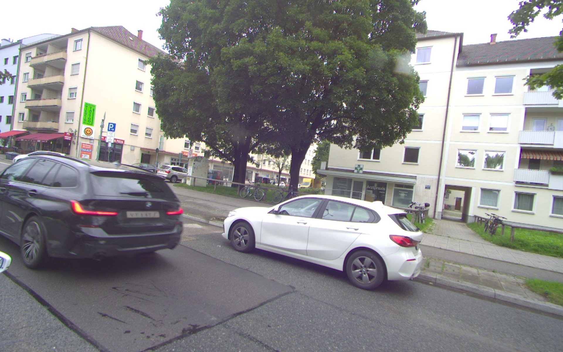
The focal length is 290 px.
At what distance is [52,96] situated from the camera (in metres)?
37.9

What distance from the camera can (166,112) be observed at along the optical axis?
59.8 feet

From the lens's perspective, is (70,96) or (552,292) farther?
(70,96)

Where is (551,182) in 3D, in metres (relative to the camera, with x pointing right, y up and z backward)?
(19.74, 0.11, -21.30)

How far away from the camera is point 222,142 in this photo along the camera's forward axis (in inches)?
1190

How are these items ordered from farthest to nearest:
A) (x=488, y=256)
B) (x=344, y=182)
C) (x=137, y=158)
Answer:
(x=137, y=158)
(x=344, y=182)
(x=488, y=256)

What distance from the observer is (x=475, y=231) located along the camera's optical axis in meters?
16.9

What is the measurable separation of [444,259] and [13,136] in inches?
1999

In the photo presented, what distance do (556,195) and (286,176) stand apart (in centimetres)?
5464

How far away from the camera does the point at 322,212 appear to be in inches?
215

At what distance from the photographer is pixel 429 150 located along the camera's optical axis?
25453mm

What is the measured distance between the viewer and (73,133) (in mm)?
33023

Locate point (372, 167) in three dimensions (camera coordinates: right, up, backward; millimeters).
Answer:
(8638, 1500, -27764)

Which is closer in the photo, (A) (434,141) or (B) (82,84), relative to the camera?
(A) (434,141)

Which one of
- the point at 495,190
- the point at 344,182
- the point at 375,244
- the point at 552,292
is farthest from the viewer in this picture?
the point at 344,182

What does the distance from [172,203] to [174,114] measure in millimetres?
15342

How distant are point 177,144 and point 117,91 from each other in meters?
9.75

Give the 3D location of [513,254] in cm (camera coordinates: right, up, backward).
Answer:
(734, -216, -920)

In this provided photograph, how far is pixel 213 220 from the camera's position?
9.37 m

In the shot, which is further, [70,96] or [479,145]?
[70,96]

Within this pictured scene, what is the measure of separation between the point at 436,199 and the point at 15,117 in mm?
55560

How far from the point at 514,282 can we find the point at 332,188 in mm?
23433

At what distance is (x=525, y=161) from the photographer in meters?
23.2
